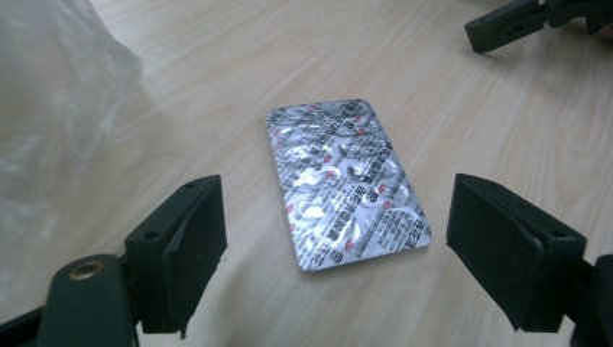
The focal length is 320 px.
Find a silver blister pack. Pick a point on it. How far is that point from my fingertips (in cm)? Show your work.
Where the fingertips would meet: at (333, 194), depth ≈ 11.4 cm
Silver blister pack: at (346, 181), depth ≈ 14.0 cm
Forward = object depth - fingertip depth = 14.0 - 11.4 = 2.6 cm
Right of the fingertips ≈ 0.8 cm
Down from the fingertips ≈ -0.4 cm
Distance = sqrt(forward^2 + right^2 + down^2) = sqrt(2.6^2 + 0.8^2 + (-0.4)^2) = 2.7 cm
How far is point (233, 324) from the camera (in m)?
0.113
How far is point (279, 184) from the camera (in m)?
0.148
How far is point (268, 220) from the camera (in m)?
0.137
